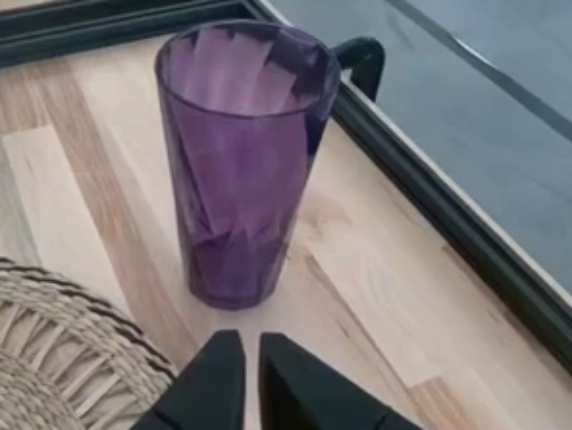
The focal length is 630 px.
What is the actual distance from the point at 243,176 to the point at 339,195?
0.18 meters

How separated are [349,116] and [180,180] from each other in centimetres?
24.5

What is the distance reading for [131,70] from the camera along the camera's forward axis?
1.871ft

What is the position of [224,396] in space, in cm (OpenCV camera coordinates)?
(-0.8, 2.3, 7.7)

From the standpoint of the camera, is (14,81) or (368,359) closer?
(368,359)

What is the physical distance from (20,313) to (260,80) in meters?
0.20

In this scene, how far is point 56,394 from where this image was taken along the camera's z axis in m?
0.32

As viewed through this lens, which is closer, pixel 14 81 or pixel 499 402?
pixel 499 402

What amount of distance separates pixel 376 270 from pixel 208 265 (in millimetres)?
122

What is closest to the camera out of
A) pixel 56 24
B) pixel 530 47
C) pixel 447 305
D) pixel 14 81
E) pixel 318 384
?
pixel 318 384

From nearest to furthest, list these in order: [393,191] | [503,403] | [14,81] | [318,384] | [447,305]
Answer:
1. [318,384]
2. [503,403]
3. [447,305]
4. [393,191]
5. [14,81]

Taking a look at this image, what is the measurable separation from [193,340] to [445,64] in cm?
215.9

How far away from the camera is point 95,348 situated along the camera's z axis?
34.9 centimetres

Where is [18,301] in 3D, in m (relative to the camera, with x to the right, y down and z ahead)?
(-0.166, 0.054, 0.365)

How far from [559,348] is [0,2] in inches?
23.57

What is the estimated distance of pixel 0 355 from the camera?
0.34m

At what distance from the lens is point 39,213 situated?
16.86 inches

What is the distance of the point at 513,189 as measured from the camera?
6.200 ft

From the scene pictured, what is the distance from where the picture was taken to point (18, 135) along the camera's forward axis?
1.603 feet

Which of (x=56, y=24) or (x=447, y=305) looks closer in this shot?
(x=447, y=305)

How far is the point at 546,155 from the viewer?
201.9cm

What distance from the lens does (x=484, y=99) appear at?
2.21 meters

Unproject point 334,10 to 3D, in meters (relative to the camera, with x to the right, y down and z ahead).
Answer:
(0.178, -0.810, 2.587)
